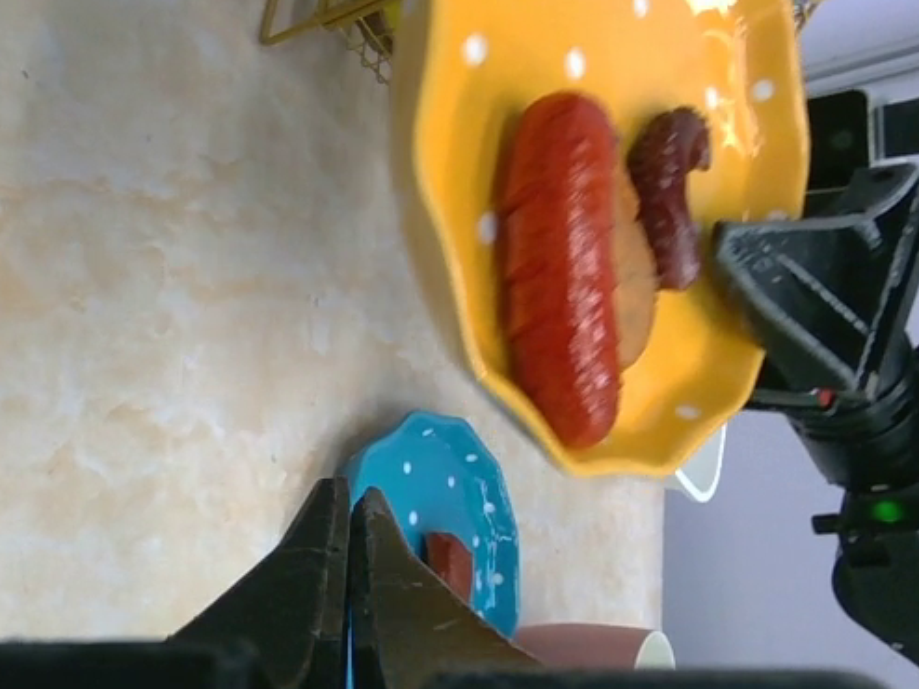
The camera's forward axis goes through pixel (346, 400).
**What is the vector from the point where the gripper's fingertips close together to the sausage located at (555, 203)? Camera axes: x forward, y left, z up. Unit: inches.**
(2.0, -2.1, 2.7)

